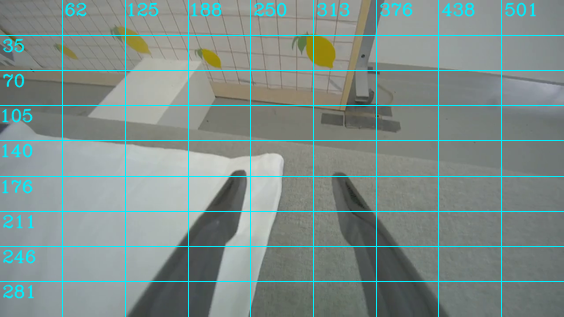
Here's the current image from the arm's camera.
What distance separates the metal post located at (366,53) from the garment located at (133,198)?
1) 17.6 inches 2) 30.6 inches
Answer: 2
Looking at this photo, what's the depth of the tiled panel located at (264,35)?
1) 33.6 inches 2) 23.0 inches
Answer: 2
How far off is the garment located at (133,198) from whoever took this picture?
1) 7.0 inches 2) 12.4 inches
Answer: 1
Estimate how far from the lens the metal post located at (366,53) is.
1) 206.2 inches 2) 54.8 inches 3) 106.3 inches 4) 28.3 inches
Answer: 4
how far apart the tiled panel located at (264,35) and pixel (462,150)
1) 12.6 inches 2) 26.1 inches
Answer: 2
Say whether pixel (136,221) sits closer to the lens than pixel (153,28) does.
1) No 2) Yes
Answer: 2
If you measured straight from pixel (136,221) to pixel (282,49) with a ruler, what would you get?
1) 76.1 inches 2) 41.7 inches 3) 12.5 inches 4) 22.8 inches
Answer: 4
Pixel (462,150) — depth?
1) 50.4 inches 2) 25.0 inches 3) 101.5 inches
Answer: 2
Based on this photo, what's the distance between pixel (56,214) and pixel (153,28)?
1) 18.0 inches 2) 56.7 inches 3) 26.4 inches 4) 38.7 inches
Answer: 3
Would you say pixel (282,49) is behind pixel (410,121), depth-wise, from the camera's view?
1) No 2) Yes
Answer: 1
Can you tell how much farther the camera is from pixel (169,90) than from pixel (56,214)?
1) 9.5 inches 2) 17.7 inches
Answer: 2
